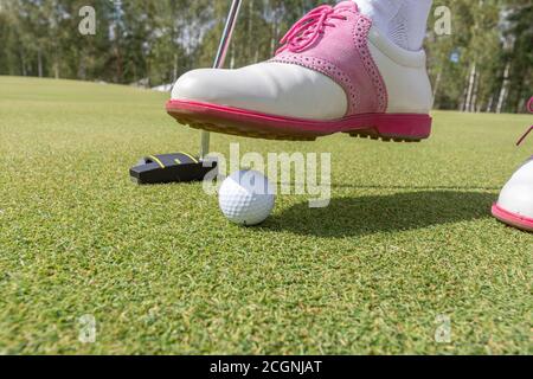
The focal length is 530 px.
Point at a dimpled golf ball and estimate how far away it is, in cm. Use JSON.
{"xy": [246, 198], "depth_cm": 42.5}
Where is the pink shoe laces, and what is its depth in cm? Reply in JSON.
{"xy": [309, 29], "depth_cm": 49.0}
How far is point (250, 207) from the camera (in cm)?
42.4
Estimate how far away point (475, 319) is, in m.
0.314
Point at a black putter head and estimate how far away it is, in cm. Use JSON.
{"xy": [171, 169], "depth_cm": 55.8}
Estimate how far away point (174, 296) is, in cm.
32.2
